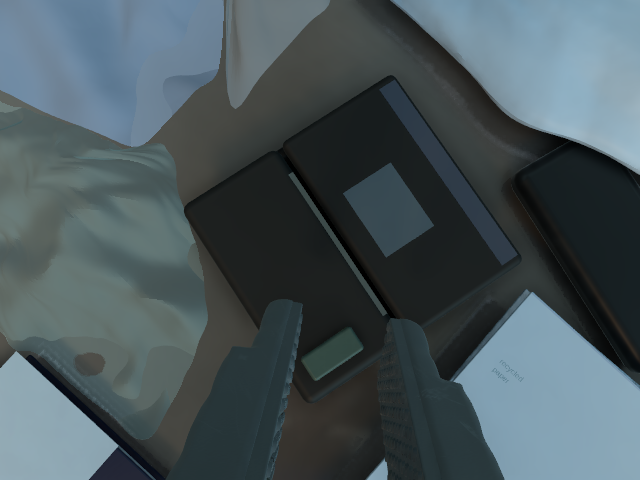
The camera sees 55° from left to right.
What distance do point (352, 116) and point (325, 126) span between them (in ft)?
0.040

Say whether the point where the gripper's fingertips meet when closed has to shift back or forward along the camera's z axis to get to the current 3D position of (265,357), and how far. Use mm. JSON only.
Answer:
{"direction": "back", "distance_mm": 52}

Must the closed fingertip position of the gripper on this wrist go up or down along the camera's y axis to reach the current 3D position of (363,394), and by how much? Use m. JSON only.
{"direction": "down", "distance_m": 0.035}

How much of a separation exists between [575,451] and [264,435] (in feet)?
0.578

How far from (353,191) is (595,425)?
0.136 meters

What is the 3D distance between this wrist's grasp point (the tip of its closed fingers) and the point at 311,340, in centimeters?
4.3

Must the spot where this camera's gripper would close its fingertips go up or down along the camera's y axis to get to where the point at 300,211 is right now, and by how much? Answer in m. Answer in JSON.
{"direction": "up", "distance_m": 0.046}

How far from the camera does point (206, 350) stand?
0.910ft

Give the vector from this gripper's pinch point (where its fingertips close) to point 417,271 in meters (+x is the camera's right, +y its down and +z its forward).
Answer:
(0.033, -0.022, 0.046)

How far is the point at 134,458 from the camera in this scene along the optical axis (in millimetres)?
269

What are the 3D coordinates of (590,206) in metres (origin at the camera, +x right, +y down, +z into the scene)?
(0.120, -0.015, 0.272)

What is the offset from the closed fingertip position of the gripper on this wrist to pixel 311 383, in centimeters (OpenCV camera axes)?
(-1.0, 2.3, 4.0)

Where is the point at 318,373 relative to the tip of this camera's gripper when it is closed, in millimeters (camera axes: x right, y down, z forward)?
(-7, 18, 37)

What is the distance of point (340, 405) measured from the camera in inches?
10.83

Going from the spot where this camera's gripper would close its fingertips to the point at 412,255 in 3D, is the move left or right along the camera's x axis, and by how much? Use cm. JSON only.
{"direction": "right", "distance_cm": 3.1}

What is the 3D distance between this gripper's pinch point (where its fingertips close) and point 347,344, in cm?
3.9

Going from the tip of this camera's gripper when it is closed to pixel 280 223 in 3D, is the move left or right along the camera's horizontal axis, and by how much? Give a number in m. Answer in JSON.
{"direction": "left", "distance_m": 0.023}

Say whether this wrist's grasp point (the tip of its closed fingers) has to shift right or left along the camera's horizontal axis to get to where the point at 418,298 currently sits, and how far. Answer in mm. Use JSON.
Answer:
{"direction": "right", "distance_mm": 33}

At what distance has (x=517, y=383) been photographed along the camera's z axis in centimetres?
24.9

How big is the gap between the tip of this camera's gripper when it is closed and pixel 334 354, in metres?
0.040
